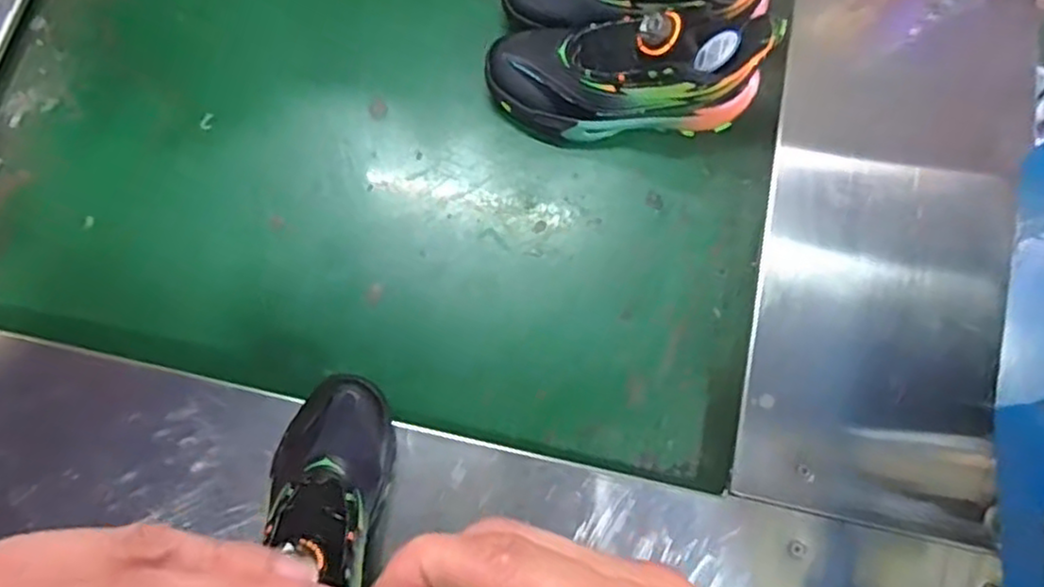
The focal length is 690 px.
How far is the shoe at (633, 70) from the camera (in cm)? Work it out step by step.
Edge pixels: (484, 68), (779, 43)
Actual span across the view ~ 28.4 cm
Span in pixels = sqrt((779 - 484)**2 + (68 - 43)**2) = 296 px
Depth = focal length * actual span / span in pixels = 690 * 28.4 / 296 = 66.2 cm
